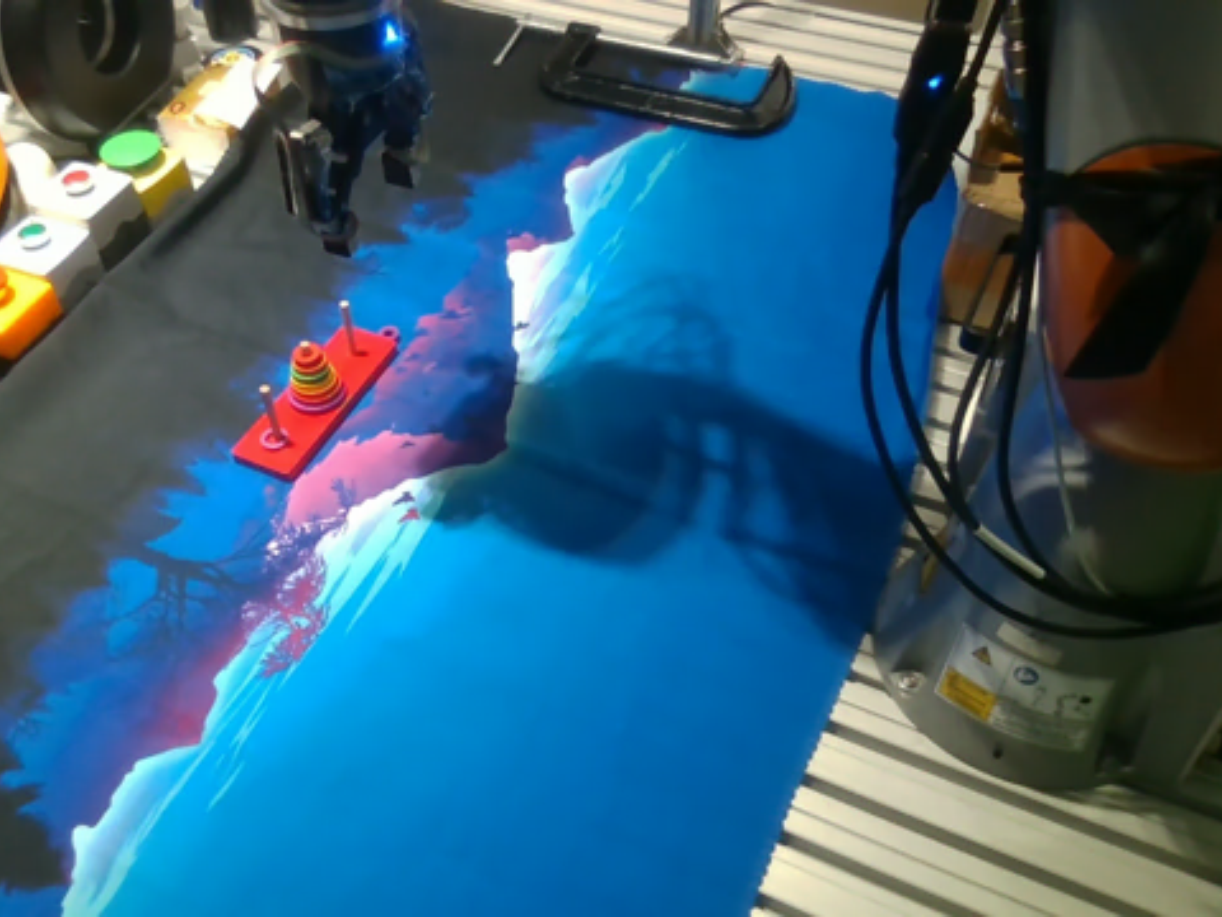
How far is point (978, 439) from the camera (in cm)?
72.0
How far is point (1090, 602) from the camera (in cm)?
66.2
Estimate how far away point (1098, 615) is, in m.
0.665
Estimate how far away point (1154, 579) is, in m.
0.653
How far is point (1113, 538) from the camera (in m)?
0.656
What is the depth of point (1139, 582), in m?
0.653
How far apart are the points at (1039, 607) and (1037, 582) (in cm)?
1.8
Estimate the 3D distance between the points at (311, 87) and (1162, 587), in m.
0.582
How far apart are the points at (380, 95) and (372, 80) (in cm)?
4.6
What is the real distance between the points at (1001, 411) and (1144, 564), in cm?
11.8
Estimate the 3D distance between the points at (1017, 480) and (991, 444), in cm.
3.1
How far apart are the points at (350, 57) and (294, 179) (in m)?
0.085
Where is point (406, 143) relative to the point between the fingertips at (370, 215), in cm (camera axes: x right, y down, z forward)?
2.6, -5.0, -0.4
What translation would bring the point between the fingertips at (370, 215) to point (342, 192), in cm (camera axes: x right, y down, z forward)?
-1.0, -0.2, -6.6
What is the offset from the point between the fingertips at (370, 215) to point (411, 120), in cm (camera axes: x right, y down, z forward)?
3.1, -6.4, -1.5
